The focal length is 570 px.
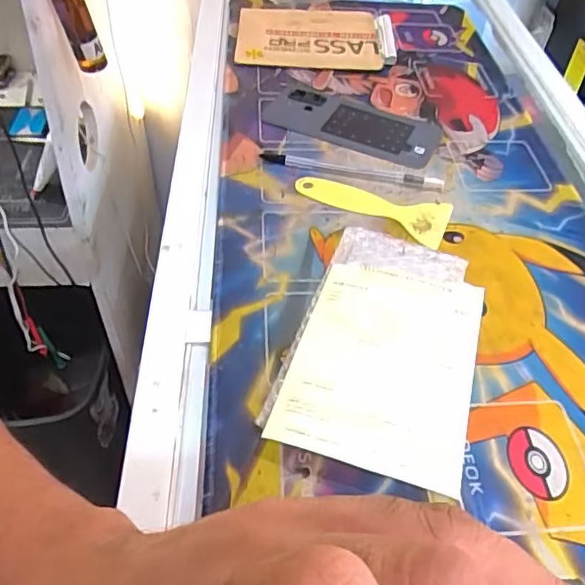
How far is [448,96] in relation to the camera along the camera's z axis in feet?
1.867

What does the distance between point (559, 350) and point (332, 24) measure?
479mm

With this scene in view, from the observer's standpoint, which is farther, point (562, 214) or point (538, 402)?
point (562, 214)

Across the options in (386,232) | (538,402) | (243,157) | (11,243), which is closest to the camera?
(538,402)

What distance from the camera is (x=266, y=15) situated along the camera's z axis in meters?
0.669

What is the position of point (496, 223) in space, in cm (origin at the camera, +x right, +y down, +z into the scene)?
(16.2, -5.4, 44.2)

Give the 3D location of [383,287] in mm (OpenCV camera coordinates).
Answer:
(62, -3, 381)

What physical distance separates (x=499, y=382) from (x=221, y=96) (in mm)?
382

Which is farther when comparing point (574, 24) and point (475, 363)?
point (574, 24)

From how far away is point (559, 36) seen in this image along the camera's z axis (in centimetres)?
94.2

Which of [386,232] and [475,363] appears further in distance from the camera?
[386,232]

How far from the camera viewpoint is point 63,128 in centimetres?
77.0

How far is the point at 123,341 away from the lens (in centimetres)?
106.6

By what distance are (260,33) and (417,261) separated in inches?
15.35

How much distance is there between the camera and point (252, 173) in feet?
1.570

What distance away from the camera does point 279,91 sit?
0.571 m

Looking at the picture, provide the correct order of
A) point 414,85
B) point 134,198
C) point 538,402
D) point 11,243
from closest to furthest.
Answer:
point 538,402 < point 414,85 < point 11,243 < point 134,198

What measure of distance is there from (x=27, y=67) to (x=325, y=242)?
99.0 cm

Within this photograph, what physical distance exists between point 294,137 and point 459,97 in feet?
0.600

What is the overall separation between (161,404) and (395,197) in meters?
0.254

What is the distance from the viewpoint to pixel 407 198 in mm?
468

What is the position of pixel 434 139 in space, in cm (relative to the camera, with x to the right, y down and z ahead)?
(13.2, -14.2, 52.1)

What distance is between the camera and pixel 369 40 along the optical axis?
25.15 inches
